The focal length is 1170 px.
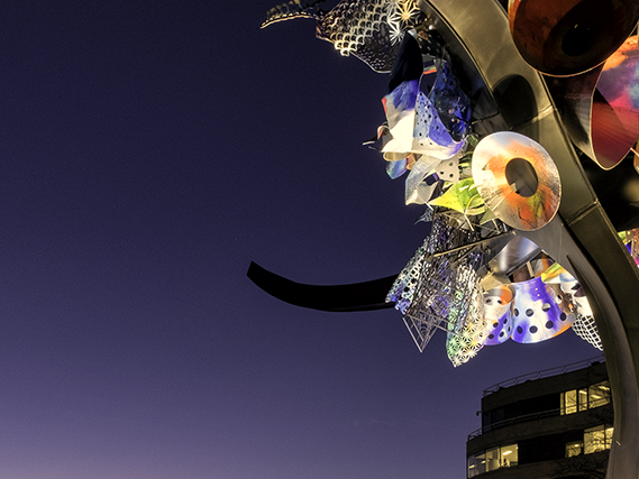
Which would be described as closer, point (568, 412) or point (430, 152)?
point (430, 152)

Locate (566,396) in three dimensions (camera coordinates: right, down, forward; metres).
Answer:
(16.65, 10.74, 80.87)

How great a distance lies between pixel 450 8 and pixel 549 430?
7358cm

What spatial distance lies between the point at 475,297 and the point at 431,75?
263 centimetres

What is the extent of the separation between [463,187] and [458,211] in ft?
1.51

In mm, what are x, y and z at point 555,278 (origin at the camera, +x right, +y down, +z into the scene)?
(2523, 436, 12922)

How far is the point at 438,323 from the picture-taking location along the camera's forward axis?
1293cm

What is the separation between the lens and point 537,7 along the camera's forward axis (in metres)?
10.5

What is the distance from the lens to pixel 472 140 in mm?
11442

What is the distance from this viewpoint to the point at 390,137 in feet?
38.7

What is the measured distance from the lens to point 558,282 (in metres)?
13.0

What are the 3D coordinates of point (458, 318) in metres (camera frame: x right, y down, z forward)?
(1.50, 0.87, 12.91)

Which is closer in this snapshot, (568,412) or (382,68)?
(382,68)

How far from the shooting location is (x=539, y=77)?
11107 millimetres

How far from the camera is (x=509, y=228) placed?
39.3 feet

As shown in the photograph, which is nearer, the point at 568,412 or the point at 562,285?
the point at 562,285

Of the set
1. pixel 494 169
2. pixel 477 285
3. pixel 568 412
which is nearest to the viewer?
pixel 494 169

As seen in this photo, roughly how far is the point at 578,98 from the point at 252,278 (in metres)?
4.13

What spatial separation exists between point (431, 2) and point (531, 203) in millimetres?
2005

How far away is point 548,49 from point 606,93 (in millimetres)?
840

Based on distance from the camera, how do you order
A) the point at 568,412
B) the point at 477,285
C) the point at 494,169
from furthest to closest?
the point at 568,412 → the point at 477,285 → the point at 494,169

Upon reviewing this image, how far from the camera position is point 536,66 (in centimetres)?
1092

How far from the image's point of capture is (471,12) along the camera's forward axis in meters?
10.9
